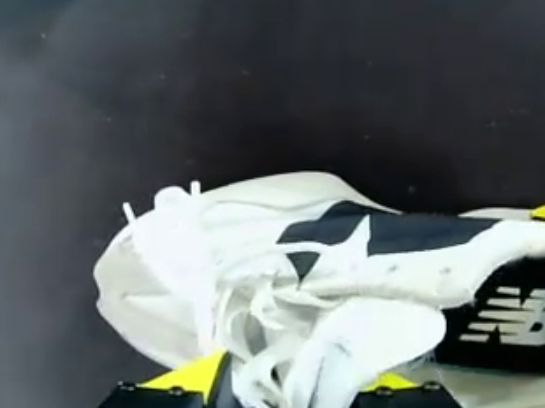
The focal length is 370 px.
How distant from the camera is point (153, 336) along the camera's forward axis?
6.38 inches

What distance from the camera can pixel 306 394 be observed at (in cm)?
9.5

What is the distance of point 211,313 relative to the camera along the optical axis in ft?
0.44

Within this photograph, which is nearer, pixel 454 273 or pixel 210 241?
pixel 454 273

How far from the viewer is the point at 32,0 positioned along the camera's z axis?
270mm

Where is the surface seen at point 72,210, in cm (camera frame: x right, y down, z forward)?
(-15.2, 0.4, 25.5)

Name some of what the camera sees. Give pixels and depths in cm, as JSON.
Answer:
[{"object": "raised tongue", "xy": [312, 370], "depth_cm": 9.6}]

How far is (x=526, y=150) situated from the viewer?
175 millimetres

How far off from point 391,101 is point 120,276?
0.559 feet

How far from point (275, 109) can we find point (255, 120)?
1.3cm

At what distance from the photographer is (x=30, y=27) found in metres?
0.27

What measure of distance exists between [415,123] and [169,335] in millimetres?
166

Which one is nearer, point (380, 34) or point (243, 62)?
point (380, 34)

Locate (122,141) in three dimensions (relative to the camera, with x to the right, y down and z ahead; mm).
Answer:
(-104, -43, 240)

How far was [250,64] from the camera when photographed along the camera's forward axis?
0.21 meters

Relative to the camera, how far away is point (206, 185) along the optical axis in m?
0.23

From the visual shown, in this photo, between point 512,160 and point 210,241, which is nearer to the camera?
point 210,241

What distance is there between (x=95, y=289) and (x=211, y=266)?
0.524 feet
